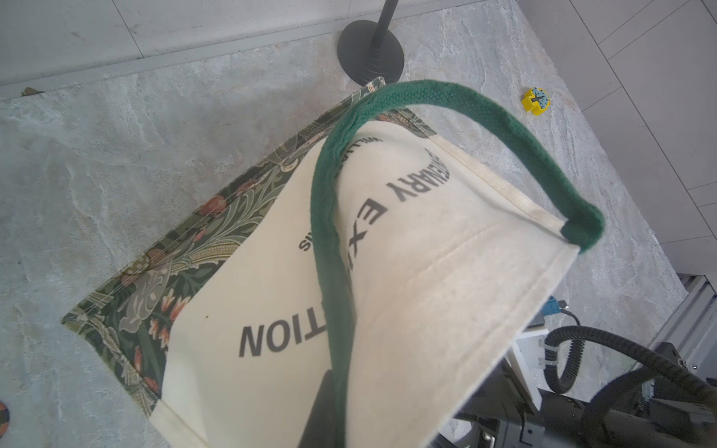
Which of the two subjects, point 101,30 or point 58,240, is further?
point 101,30

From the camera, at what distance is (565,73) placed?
2.011 feet

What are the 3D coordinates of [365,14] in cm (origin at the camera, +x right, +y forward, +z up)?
(3.1, 44.9, 37.1)

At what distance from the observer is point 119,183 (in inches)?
11.04

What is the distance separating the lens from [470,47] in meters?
0.49

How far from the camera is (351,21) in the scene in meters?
0.43

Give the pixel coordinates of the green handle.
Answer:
[466,112]

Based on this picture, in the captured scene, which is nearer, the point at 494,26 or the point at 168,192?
the point at 168,192

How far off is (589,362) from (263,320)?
1.818 feet

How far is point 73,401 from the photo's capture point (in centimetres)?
23.1

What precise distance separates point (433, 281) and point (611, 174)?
72.3 cm

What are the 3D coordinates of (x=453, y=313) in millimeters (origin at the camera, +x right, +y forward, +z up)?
(27, 64, -19)

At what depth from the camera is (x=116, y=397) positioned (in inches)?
9.45

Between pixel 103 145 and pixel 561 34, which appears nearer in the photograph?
pixel 103 145

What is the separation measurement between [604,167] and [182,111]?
0.78 meters

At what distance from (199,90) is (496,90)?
20.12 inches

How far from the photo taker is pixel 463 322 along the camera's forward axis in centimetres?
6.3

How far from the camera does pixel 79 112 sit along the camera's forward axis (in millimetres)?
285
